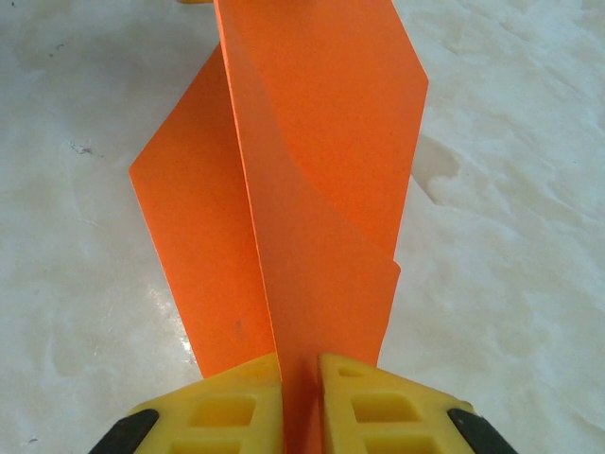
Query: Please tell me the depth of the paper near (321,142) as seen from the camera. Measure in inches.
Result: Its depth is about 5.7 inches.
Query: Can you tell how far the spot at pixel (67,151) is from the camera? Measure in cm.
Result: About 13.4 centimetres.
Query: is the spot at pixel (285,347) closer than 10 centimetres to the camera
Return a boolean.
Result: true
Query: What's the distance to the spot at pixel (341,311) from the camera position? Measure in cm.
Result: I'd say 10.7 centimetres.
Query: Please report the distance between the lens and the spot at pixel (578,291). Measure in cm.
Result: It's roughly 13.2 centimetres from the lens.
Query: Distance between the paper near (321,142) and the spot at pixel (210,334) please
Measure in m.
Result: It's about 0.081 metres.
